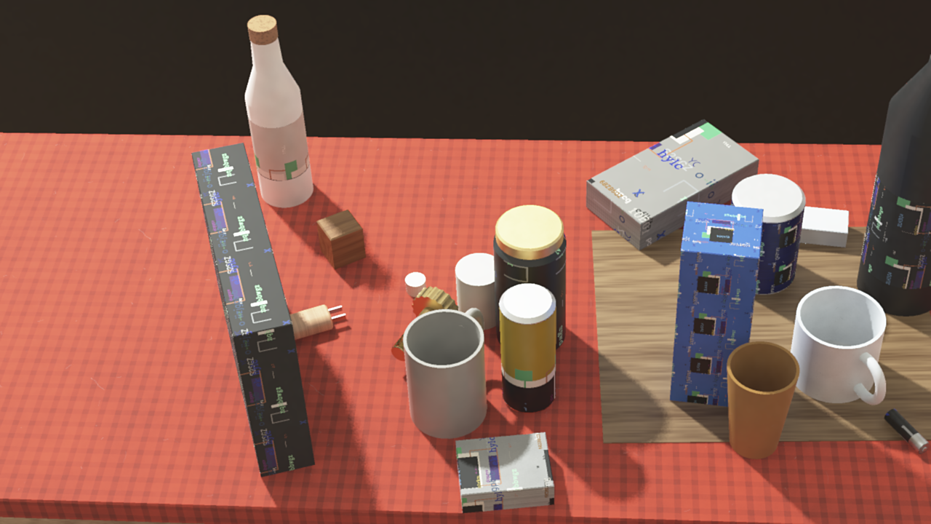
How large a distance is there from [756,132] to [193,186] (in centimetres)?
80.7

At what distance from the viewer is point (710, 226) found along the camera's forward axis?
145.7 centimetres

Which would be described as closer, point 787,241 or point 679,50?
point 787,241

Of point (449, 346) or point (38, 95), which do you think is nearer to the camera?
point (449, 346)

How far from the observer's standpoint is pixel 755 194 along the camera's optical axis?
1.626 meters

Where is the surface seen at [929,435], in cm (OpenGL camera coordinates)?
(44.5, -16.6, -153.1)

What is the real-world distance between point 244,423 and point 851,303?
0.612m

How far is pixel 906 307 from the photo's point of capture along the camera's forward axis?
1637 mm

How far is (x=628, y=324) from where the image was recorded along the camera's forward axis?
1.653 meters

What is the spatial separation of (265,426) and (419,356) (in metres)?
0.174

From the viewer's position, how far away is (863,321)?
1581 millimetres

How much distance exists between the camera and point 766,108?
2.173 m

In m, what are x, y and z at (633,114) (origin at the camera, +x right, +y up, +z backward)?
(0.231, 0.202, -2.196)

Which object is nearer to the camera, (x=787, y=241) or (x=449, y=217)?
(x=787, y=241)

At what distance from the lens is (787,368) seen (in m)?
1.483

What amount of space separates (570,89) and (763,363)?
76.3 cm

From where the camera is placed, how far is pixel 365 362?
163.0cm
